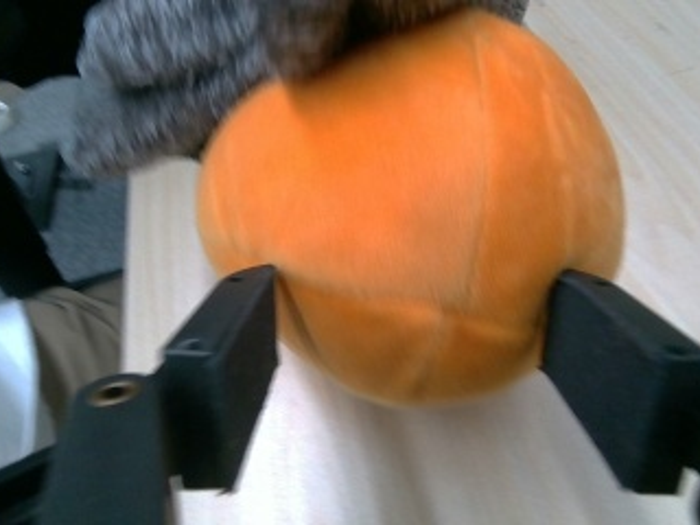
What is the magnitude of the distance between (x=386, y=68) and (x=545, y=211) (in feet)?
0.16

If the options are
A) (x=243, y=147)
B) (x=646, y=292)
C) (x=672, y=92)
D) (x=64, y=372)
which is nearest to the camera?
(x=243, y=147)

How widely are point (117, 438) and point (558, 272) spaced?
7.8 cm

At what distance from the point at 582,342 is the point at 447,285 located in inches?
1.17

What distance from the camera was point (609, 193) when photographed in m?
0.10

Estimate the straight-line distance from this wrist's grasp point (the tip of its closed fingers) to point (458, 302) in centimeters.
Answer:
1.5

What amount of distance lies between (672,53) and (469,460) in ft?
0.92

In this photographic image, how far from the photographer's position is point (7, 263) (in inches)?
17.61

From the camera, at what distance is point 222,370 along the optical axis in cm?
6.8

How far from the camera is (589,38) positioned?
11.87 inches

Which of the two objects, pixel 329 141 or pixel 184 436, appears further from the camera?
pixel 329 141

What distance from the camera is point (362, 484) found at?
168 millimetres

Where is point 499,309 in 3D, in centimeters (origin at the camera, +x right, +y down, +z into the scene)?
(2.9, 0.9, 8.9)

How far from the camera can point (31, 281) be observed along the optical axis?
1.550ft

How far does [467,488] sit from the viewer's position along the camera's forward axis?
16.3 cm

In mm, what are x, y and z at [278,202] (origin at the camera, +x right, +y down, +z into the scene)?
(-17, -14, 115)

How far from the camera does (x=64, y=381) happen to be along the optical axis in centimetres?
29.2

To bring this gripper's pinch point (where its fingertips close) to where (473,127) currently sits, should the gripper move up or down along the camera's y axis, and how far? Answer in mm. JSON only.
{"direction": "up", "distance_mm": 35}

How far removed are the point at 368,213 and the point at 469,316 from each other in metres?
0.03

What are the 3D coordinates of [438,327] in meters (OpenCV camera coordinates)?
(0.020, 0.014, 0.105)

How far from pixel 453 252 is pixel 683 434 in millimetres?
51

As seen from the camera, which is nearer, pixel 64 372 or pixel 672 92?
pixel 672 92

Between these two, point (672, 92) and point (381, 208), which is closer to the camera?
point (381, 208)

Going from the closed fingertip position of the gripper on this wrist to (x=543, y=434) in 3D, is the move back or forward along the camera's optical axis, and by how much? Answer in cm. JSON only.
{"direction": "forward", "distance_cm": 5.8}

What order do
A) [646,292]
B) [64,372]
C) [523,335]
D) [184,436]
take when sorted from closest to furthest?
[184,436] < [523,335] < [646,292] < [64,372]

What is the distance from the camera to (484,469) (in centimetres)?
16.6

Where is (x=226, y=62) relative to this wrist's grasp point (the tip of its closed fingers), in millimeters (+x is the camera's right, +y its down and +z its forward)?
(-46, -61, 18)
